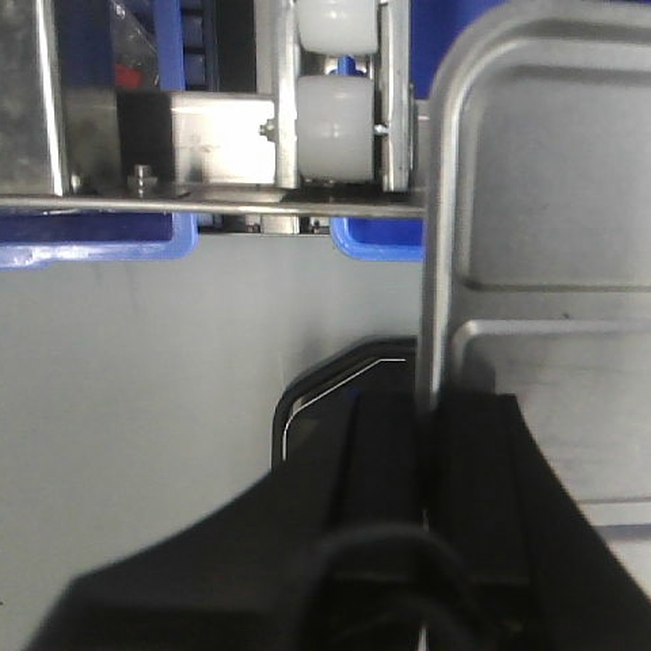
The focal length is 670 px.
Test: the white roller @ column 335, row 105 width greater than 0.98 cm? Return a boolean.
True
